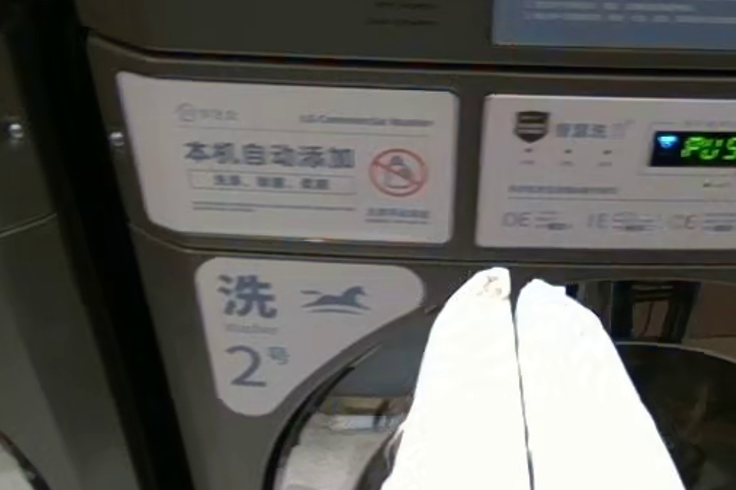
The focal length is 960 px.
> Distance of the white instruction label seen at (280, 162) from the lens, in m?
Roughly 0.561 meters.
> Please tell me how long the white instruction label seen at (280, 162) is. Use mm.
Roughly 191 millimeters.
